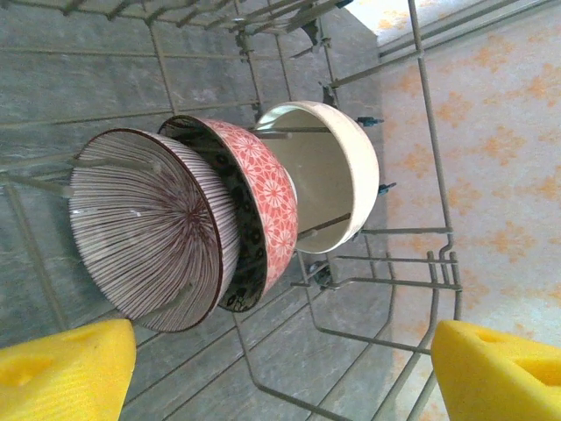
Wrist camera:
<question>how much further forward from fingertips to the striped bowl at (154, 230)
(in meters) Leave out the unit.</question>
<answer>0.128</answer>
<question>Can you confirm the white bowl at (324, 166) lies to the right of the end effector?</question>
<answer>Yes</answer>
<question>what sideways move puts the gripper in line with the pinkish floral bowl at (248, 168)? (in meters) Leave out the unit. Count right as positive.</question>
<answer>-0.017</answer>
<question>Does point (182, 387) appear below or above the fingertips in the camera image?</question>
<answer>Below</answer>
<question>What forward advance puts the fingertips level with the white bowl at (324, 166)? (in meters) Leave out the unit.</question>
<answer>0.198</answer>
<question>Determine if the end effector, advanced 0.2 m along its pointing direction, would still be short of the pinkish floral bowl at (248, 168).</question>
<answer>No</answer>
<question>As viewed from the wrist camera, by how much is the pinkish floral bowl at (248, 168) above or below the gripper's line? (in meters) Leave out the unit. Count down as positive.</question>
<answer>-0.019</answer>
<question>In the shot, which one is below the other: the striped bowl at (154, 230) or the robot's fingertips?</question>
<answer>The robot's fingertips</answer>
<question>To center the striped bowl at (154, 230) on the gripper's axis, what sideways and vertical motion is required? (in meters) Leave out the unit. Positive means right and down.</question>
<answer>-0.086, 0.040</answer>
